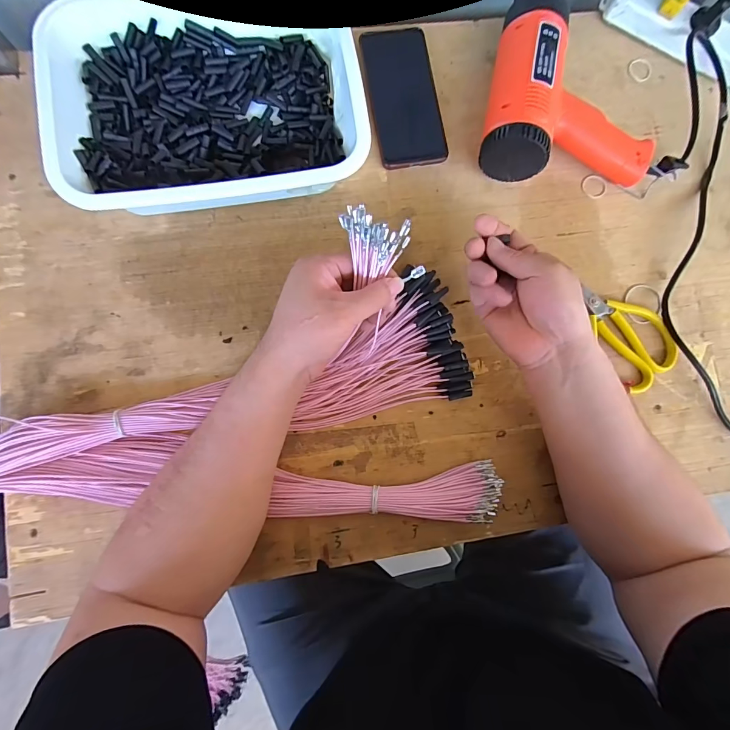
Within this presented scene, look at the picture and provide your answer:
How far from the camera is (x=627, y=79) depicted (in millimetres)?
456

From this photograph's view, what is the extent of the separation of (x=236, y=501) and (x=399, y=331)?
0.724 feet

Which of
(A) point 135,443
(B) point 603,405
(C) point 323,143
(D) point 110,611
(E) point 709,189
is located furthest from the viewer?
(E) point 709,189

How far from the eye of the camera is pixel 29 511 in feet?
1.181

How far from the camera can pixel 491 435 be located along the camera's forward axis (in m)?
0.403

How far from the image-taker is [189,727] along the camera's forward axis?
0.245m

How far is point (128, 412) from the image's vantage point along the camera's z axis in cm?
35.5

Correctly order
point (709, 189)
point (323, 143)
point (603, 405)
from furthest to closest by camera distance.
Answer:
point (709, 189), point (323, 143), point (603, 405)

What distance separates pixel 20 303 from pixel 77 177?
5.77 inches

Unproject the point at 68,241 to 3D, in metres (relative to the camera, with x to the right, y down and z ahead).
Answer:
(-0.313, -0.130, 0.392)

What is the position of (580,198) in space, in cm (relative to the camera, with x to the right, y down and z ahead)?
(25.4, -19.5, 43.6)

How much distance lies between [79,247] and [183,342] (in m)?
0.150

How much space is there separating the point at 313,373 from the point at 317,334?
51 millimetres

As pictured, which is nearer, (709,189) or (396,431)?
(396,431)

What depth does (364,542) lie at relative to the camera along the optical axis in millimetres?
379

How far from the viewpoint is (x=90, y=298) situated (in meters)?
0.385

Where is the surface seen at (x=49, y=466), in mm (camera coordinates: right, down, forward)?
(-295, 94, 347)

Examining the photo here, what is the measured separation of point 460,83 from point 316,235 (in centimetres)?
25.4

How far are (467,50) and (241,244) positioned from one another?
361 mm

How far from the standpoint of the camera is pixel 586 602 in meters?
0.437

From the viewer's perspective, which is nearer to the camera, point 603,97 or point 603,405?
point 603,405

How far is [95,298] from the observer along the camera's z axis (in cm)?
38.5

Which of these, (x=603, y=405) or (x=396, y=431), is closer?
(x=603, y=405)
